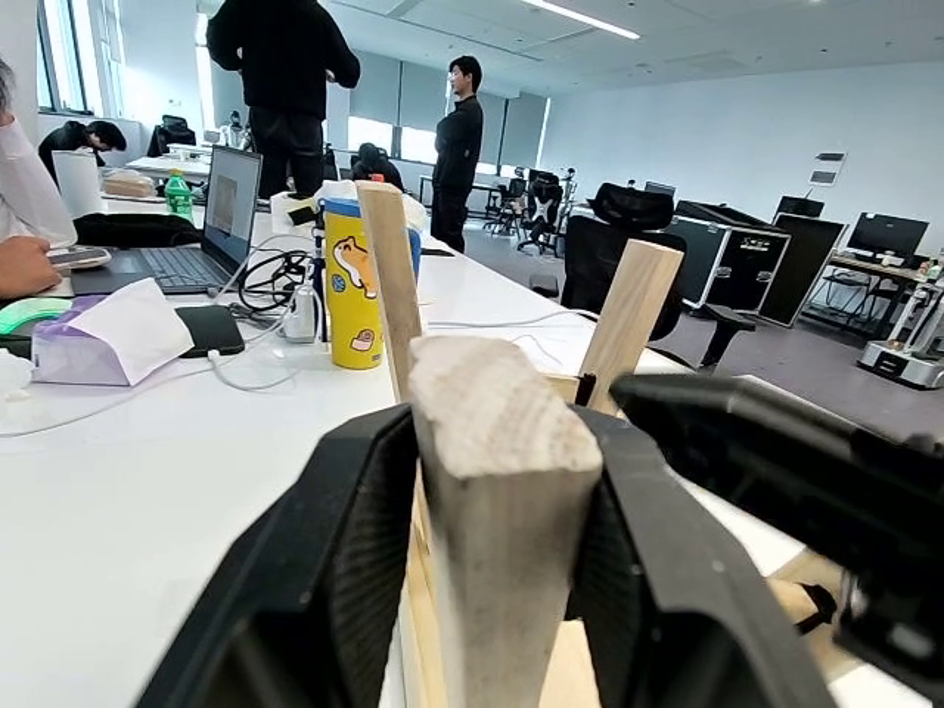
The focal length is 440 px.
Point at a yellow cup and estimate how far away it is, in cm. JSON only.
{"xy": [351, 288], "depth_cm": 55.8}
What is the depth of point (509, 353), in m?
0.10
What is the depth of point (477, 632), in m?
0.08
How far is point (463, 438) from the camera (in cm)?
7.0
